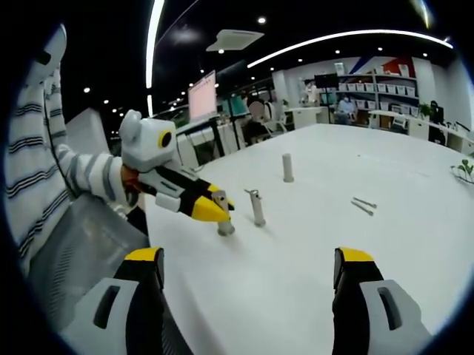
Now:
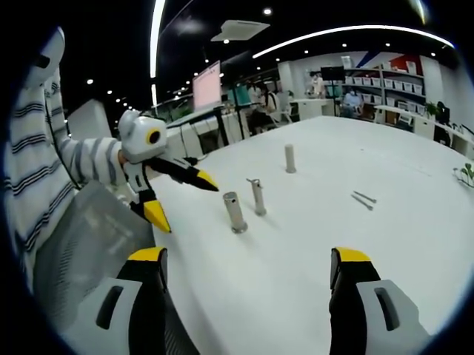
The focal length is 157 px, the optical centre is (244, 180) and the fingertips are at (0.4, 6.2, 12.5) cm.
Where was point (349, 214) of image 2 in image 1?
[349, 220]
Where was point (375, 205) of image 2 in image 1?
[375, 211]
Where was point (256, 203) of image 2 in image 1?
[255, 214]
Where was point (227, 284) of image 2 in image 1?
[228, 294]
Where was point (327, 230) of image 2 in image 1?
[328, 237]
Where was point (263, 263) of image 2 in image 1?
[264, 273]
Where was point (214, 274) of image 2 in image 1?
[215, 284]
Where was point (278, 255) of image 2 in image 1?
[279, 264]
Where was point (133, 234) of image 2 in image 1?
[129, 245]
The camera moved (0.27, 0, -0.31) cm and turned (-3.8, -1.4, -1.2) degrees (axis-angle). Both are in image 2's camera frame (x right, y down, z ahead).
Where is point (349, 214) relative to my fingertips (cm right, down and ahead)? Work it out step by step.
Match in image 1: (349, 220)
Lens distortion: too large to triangulate
Depth ≈ 20.8 cm
Right of the camera ≈ 16.8 cm
Down from the camera ≈ 5.4 cm
Offset = (right, down, depth) - fingertips = (16.8, 5.4, 20.8) - (0.4, 6.2, 12.5) = (16.4, -0.8, 8.3) cm
Would closing now pinch that exact spot? no
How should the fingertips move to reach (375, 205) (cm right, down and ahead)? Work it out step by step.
Match in image 1: (375, 211)
Lens distortion: too large to triangulate
Depth ≈ 20.1 cm
Right of the camera ≈ 22.6 cm
Down from the camera ≈ 4.4 cm
Offset = (right, down, depth) - fingertips = (22.6, 4.4, 20.1) - (0.4, 6.2, 12.5) = (22.2, -1.8, 7.6) cm
Would closing now pinch that exact spot? no
